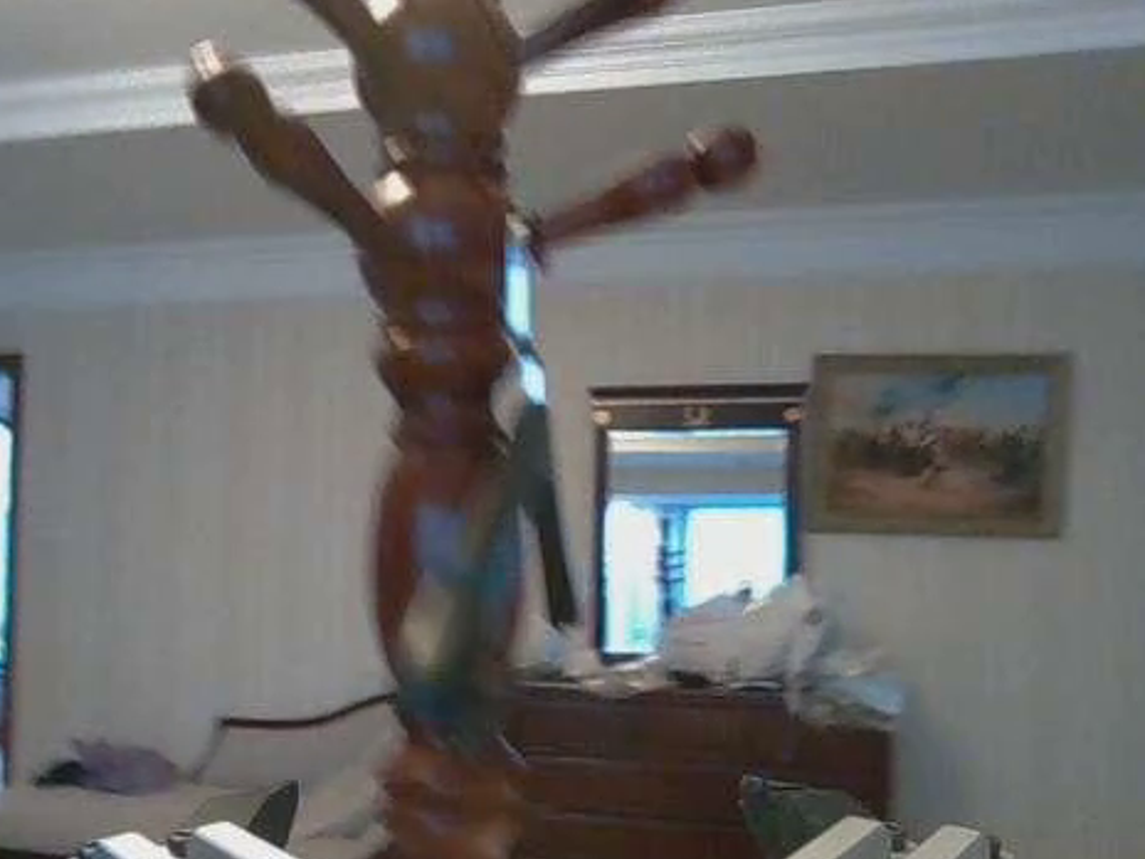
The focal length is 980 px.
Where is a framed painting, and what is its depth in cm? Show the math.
Position in the image: (936, 448)
Edge pixels: (805, 441), (1064, 447)
Apparent span = √((1064 - 805)² + (447 - 441)²) = 259 px
Real span ≈ 83.2 cm
Distance = focal length × real span / apparent span = 980 × 83.2 / 259 = 314.8 cm
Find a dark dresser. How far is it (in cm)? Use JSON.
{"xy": [702, 771], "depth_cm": 295.0}
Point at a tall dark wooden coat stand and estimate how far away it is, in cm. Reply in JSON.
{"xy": [447, 443], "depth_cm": 48.2}
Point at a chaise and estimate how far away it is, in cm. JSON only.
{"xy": [99, 813], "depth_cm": 321.5}
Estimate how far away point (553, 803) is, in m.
3.039
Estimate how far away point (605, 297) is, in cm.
354.8
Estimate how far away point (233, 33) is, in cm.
256.8
